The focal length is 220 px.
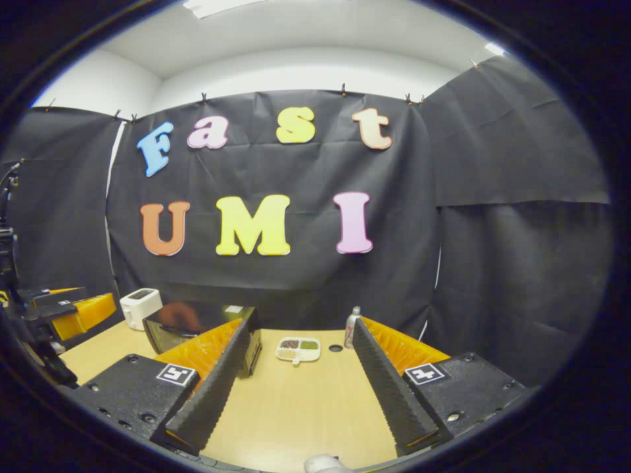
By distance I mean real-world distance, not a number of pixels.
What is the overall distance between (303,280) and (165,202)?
779 millimetres

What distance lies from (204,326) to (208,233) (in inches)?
20.12

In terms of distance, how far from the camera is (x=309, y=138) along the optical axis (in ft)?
2.927

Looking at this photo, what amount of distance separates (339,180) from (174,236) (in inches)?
31.74

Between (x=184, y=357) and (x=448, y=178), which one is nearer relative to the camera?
(x=184, y=357)

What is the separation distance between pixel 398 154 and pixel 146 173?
4.065 feet

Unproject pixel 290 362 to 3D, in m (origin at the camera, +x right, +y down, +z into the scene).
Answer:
(-0.072, 0.477, 0.576)

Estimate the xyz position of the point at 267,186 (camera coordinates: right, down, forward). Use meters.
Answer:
(-0.205, -0.251, 0.881)

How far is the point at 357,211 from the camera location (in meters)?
0.869

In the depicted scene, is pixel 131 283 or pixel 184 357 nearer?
pixel 184 357

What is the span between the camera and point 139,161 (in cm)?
71.6

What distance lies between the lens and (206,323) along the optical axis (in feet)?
1.618

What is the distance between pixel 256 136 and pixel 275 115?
175 mm

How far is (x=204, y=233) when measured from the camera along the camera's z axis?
84.8 cm

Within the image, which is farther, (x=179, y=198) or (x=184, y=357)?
(x=179, y=198)

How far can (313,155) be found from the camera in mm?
889

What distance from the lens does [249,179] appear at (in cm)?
88.0

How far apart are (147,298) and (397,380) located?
36.30 inches

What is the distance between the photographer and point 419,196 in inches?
34.58

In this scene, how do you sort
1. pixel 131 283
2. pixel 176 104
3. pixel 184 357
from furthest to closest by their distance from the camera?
pixel 176 104 > pixel 131 283 > pixel 184 357

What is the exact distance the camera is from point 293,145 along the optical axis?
2.914 feet

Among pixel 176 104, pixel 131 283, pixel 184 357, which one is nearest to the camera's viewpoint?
pixel 184 357

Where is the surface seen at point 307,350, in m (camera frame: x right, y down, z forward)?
(-0.018, 0.451, 0.634)
